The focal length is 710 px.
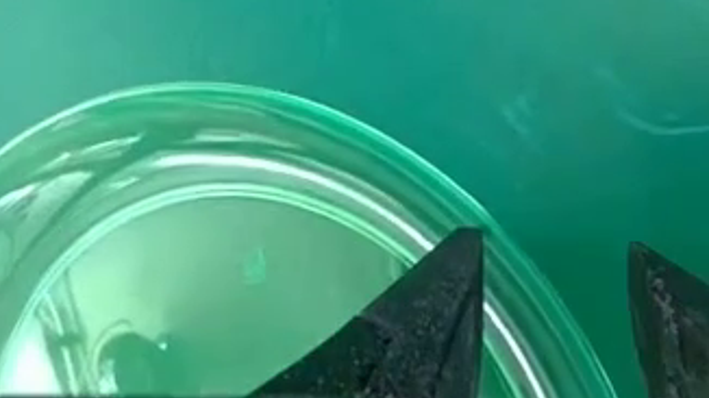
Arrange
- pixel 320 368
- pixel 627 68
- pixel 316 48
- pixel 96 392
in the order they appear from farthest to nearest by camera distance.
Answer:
1. pixel 96 392
2. pixel 316 48
3. pixel 627 68
4. pixel 320 368

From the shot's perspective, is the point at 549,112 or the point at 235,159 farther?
the point at 235,159

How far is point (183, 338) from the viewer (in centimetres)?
15.0

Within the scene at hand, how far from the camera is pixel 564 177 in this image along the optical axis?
0.114 meters

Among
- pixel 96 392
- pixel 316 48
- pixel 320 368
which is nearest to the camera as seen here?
pixel 320 368

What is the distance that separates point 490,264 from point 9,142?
0.363 feet

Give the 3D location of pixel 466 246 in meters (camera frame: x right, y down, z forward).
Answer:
(0.016, 0.007, 0.097)

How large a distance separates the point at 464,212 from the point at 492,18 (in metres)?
0.034

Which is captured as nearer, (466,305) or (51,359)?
(466,305)

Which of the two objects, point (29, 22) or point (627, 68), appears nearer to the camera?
point (627, 68)

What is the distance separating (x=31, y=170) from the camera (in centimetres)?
16.1

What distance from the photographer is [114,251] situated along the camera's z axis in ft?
0.512

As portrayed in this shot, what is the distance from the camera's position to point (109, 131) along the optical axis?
150 mm

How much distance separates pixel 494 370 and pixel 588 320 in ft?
0.060

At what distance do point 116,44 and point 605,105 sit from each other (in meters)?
0.102

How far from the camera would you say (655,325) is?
0.280 feet

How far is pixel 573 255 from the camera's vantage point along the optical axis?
0.374 feet

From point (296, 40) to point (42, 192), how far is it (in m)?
0.066

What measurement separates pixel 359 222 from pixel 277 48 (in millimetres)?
37

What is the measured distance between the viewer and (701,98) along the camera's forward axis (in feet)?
0.337

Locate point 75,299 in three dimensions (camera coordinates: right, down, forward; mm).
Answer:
(-57, 20, 162)

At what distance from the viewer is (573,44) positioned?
11.1 centimetres

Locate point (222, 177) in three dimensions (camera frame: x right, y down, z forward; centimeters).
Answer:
(-2.5, -0.5, 14.2)
